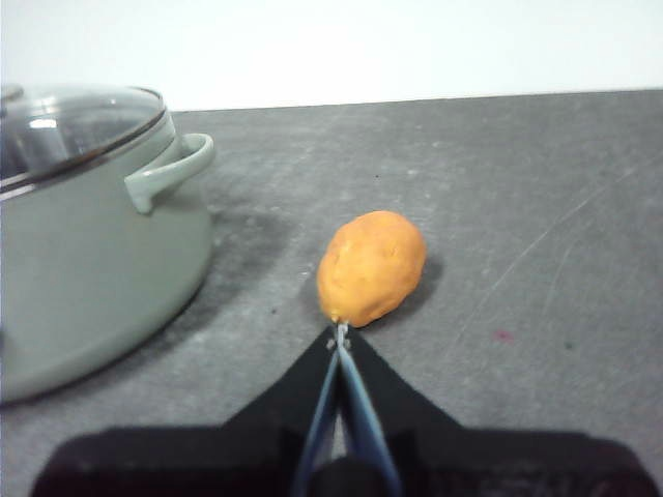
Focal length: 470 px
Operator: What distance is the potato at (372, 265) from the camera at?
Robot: The depth is 28.7 centimeters.
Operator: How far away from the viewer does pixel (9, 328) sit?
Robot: Its depth is about 24.9 centimeters.
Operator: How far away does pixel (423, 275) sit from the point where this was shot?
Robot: Pixel (423, 275) sits about 35.5 centimeters away.
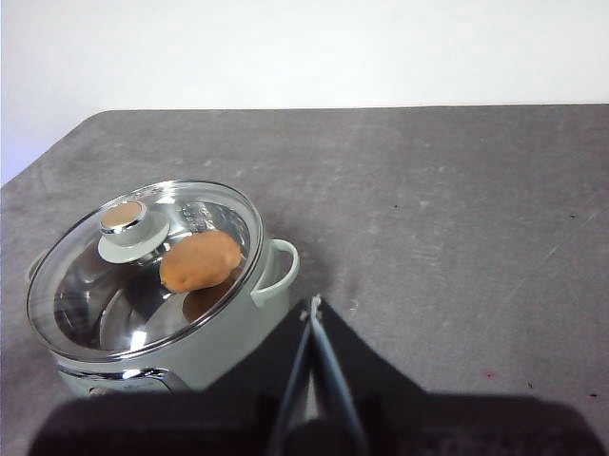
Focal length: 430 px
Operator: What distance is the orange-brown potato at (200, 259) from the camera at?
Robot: The depth is 46.5 centimeters.
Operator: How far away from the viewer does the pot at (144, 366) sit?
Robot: Its depth is about 35.7 centimeters.
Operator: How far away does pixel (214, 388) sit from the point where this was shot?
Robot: Pixel (214, 388) sits about 7.9 centimeters away.
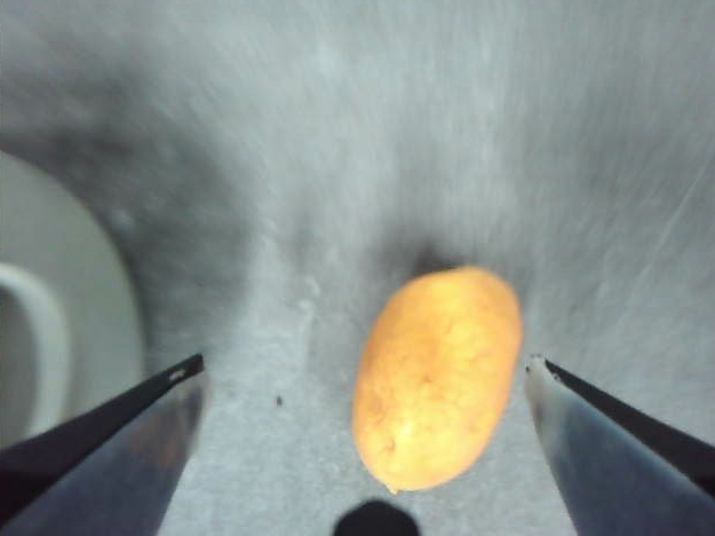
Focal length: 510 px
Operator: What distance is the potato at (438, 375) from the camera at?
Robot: The depth is 18.2 centimeters.
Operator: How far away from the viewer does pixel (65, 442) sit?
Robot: Its depth is about 8.6 centimeters.
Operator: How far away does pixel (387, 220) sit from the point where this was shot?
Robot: Pixel (387, 220) sits about 25.8 centimeters away.
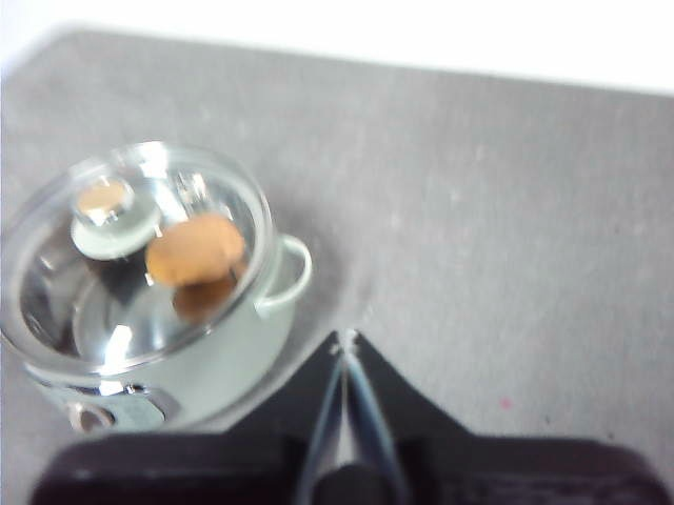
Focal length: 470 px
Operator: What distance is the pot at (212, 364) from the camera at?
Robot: The depth is 37.5 centimeters.
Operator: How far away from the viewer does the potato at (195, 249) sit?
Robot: Its depth is about 44.0 centimeters.
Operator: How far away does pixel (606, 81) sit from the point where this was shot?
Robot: Pixel (606, 81) sits about 70.1 centimeters away.
